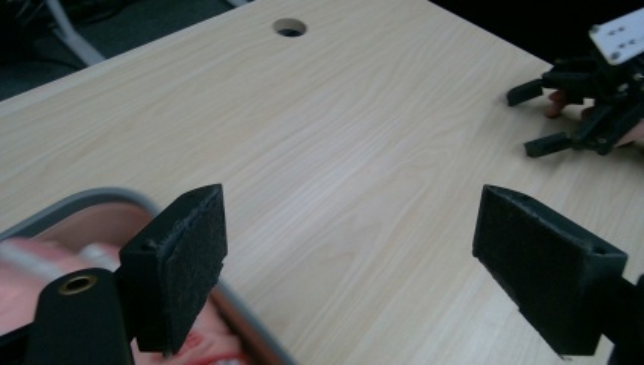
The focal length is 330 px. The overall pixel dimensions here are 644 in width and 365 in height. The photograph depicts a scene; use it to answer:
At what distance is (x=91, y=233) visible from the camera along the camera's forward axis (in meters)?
0.206

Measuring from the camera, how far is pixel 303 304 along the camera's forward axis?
0.853 ft

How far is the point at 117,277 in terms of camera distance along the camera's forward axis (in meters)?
0.064

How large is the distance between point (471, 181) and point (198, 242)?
332mm

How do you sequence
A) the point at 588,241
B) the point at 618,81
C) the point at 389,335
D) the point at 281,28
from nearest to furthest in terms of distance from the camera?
the point at 588,241
the point at 389,335
the point at 618,81
the point at 281,28

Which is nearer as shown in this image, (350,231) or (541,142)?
(350,231)

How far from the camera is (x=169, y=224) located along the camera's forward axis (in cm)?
7.2

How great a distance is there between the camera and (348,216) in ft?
1.013

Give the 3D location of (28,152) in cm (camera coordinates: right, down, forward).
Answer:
(-27.4, -2.8, 30.5)

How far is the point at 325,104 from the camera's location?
38.9 centimetres

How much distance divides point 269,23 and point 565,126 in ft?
1.376

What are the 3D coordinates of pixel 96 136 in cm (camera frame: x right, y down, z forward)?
(-22.4, -4.6, 32.4)

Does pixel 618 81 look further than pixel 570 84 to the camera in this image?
No

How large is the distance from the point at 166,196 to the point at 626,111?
45.4 centimetres

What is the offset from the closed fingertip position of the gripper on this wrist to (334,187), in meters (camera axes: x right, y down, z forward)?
(0.003, -0.003, 0.212)

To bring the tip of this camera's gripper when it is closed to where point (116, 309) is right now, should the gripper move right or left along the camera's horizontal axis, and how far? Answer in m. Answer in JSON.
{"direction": "left", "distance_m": 0.044}

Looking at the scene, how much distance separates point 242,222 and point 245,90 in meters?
0.171

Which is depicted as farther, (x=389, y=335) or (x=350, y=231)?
(x=350, y=231)

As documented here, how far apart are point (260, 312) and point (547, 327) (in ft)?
0.707

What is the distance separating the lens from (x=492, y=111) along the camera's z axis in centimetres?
42.0

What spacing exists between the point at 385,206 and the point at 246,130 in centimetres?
16.5

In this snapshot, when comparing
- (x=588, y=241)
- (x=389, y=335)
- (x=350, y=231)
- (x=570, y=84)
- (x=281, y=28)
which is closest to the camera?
(x=588, y=241)

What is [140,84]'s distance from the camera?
37.0cm

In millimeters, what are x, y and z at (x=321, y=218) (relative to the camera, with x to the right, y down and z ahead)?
(-1, 33, 305)

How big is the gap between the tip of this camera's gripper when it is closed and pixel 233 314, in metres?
0.109

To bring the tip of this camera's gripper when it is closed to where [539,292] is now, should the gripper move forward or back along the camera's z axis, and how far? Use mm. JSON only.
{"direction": "back", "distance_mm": 40}

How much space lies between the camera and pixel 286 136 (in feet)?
1.164
